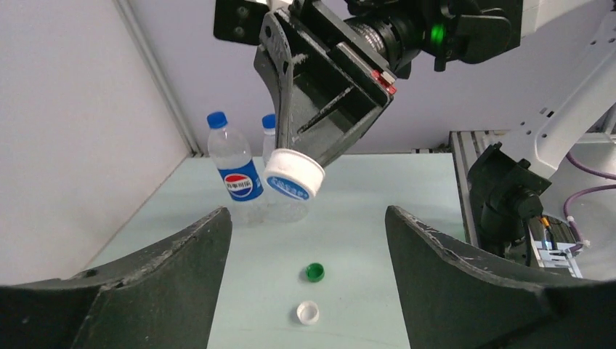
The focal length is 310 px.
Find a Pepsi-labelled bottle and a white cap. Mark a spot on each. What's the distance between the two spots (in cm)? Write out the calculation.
Pepsi-labelled bottle: pixel (227, 143), depth: about 51.7 cm
White cap: pixel (293, 174), depth: about 15.5 cm
Gap in the image plane: about 13.8 cm
Depth gap = 51.7 - 15.5 = 36.2 cm
Straight-line distance = sqrt(gap in the image plane^2 + depth gap^2) = sqrt(13.8^2 + 36.2^2) = 38.7 cm
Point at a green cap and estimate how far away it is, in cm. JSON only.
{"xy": [315, 270], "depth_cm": 50.4}
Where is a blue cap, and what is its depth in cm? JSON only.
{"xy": [216, 118], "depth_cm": 50.2}
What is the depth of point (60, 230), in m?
0.597
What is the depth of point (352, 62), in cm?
19.7
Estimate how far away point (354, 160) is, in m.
0.735
